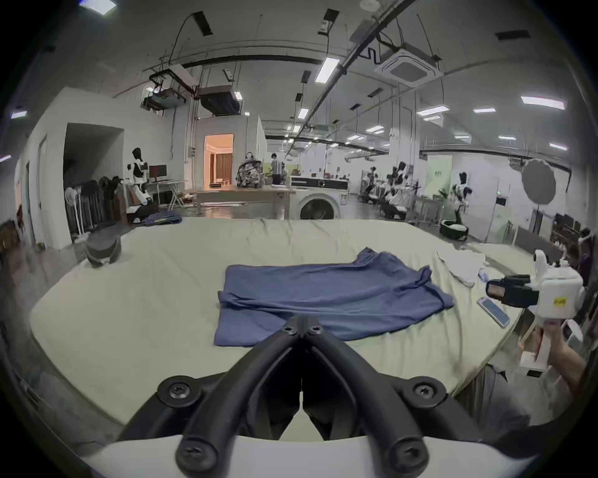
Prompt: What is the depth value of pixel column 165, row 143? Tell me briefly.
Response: Roughly 166.4 inches from the viewpoint.

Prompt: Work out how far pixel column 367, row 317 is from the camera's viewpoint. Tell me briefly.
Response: Somewhere near 14.6 inches.

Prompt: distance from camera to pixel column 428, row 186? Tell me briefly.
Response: Close to 172.5 inches.

